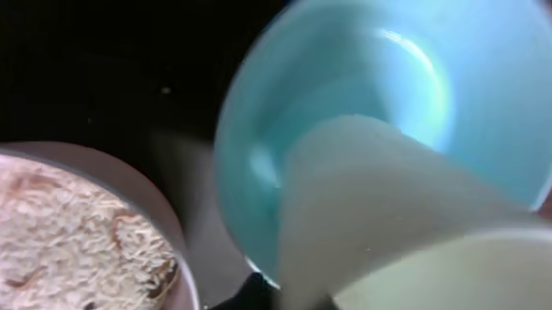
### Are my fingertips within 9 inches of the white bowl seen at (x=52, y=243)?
Yes

